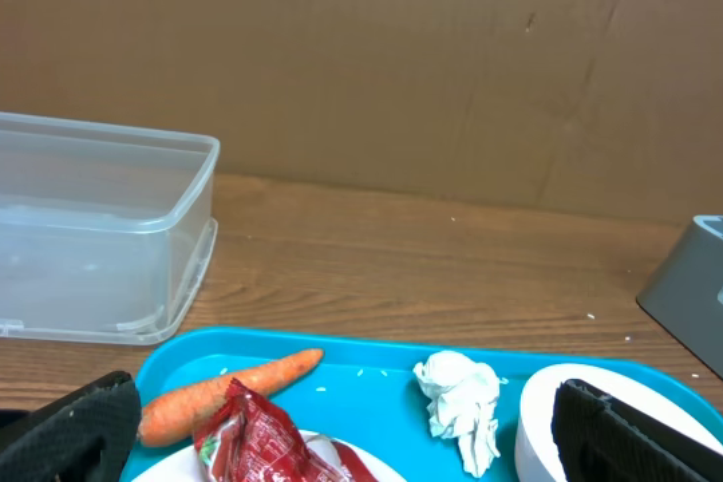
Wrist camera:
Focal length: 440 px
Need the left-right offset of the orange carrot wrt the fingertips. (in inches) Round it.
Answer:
3 to the left
